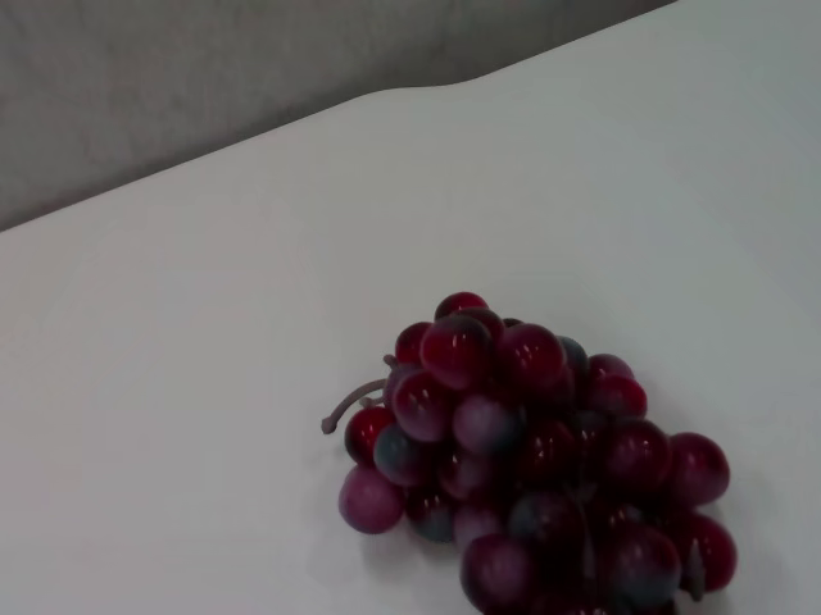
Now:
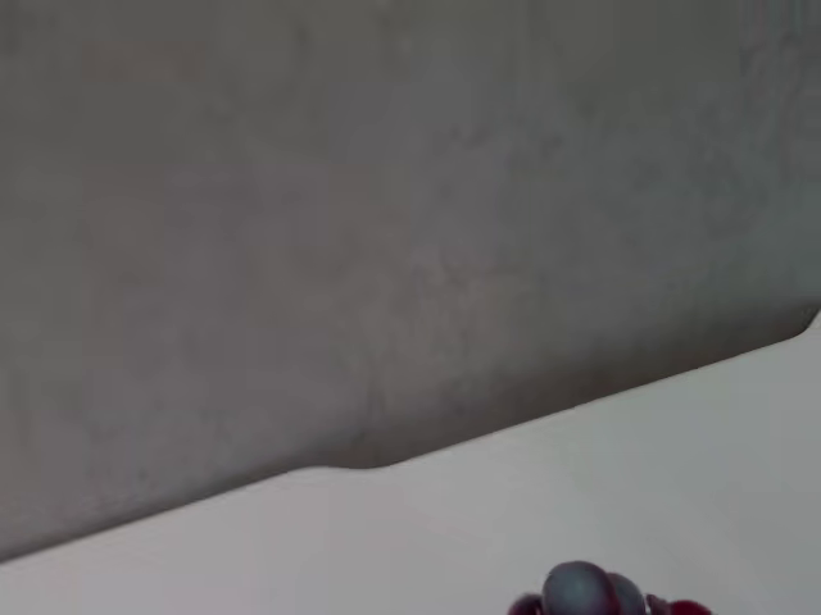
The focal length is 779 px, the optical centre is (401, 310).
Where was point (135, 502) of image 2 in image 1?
[176, 146]
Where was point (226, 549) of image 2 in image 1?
[287, 181]
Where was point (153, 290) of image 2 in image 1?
out of view
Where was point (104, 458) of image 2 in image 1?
[126, 85]
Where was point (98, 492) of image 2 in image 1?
[129, 132]
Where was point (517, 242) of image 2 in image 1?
out of view
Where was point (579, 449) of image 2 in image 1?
[737, 26]
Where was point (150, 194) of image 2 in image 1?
out of view
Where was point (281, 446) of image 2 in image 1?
[342, 68]
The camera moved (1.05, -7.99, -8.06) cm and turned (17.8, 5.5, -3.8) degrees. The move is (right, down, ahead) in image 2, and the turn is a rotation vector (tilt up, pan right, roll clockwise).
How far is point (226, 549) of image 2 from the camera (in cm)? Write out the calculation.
In image 1: (287, 181)
Lens distortion: small
Corrected for the turn = (287, 181) rotated by (-17.8, -5.5, 3.8) degrees = (210, 415)
Parallax in y = 415 - 549 = -134 px
Pixels from centre = 415 - 310 = 105 px
Depth = (focal length × move down - pixels from centre × move ahead) / parallax = (779 × (-7.99) - 105 × (-8.06)) / (-134) = (-6224.21 - (-846.3)) / (-134) = -5377.91 / (-134) = 40.1 cm
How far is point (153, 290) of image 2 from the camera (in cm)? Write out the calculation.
In image 1: out of view, so can't triangulate
Depth ≈ 39.8 cm
